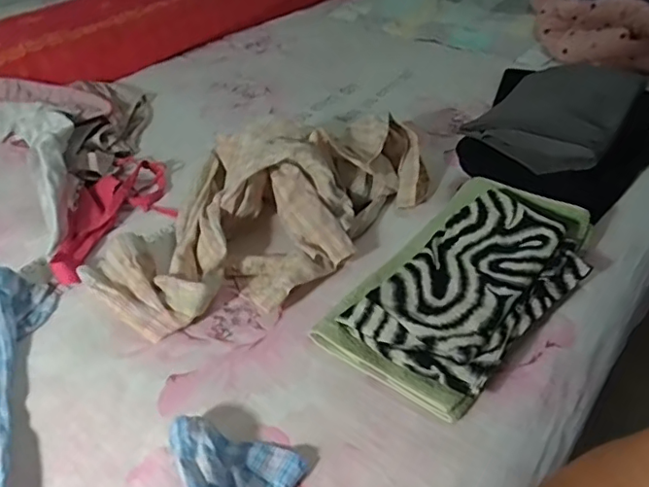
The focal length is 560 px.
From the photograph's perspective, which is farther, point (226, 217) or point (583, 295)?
point (226, 217)

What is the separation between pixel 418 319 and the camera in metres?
0.569

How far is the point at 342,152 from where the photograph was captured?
752 millimetres

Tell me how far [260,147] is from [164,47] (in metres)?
0.691

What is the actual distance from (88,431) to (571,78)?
2.620 feet

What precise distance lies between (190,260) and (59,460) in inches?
10.52

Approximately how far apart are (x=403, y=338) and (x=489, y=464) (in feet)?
0.448

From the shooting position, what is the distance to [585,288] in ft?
2.155

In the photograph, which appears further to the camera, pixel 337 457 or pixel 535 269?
pixel 535 269

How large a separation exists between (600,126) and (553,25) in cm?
50.2

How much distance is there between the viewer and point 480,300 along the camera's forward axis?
581 millimetres

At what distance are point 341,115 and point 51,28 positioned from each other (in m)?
0.632

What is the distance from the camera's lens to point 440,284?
24.03 inches

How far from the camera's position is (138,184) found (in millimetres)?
866

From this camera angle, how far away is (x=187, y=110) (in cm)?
107.1

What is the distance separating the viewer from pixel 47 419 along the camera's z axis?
540mm

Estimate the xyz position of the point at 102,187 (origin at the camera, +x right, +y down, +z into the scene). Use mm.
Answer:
(-322, -82, 819)

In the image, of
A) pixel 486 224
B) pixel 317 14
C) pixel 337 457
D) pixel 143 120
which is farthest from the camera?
pixel 317 14

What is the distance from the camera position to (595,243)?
72.9 centimetres

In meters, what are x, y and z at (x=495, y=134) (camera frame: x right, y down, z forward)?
(0.228, -0.145, 0.738)

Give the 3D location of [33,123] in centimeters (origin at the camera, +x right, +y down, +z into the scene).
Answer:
(-46.9, -19.3, 91.2)

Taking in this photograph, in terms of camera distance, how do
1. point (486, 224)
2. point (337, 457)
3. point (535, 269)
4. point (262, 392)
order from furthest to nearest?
point (486, 224)
point (535, 269)
point (262, 392)
point (337, 457)

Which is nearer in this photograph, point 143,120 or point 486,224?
point 486,224
